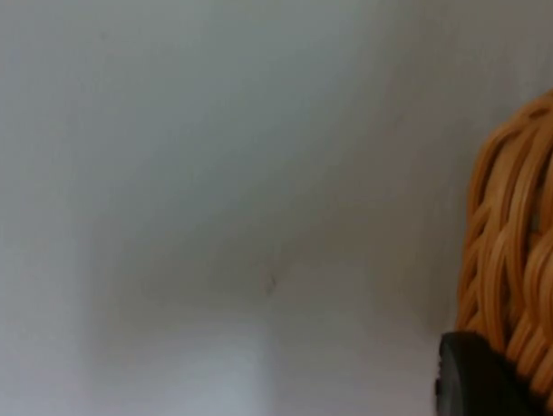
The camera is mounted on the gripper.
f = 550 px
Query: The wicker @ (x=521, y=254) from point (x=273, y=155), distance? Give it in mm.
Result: It's about 53 millimetres.
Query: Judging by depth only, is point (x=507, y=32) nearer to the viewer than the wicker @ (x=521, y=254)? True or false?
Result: False.
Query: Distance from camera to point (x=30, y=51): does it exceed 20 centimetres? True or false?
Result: False.
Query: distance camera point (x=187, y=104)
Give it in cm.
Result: About 10.9 centimetres.
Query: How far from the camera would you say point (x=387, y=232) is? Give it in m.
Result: 0.135 metres or so.
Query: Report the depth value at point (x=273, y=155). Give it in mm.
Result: The depth is 119 millimetres.
